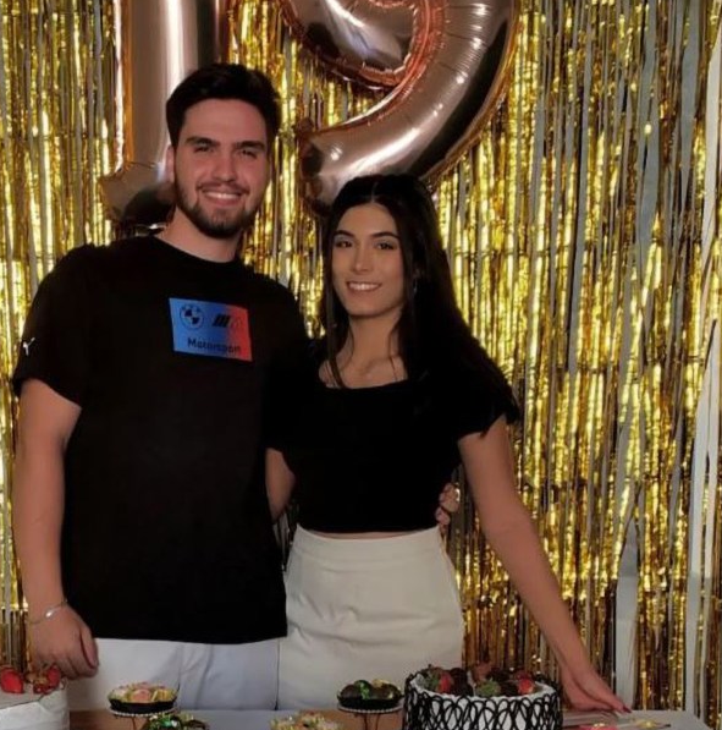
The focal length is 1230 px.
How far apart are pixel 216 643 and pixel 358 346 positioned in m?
0.52

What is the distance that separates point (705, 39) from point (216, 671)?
1.42 meters

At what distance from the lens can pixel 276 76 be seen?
230 centimetres

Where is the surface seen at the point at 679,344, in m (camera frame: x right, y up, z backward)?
(0.59, 0.04, -2.32)

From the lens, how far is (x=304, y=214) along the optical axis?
2307mm

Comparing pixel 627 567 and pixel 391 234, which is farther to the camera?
pixel 627 567

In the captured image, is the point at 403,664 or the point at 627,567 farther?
the point at 627,567

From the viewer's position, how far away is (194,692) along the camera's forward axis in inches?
75.3

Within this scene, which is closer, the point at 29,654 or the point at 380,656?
the point at 380,656

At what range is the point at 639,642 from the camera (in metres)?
2.34

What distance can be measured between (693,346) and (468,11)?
0.74m

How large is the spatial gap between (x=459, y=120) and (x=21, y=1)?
0.84 m

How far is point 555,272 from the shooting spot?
7.60ft

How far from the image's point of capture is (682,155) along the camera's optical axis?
2306mm

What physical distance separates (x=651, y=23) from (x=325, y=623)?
125 cm

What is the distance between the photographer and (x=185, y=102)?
6.60ft

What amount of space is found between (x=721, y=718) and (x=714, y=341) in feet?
2.37

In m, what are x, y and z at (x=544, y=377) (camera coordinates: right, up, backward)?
(0.34, -0.02, -2.32)

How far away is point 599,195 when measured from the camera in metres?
2.31

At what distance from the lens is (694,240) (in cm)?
230

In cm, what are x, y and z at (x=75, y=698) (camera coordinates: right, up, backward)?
(-46, -53, -192)
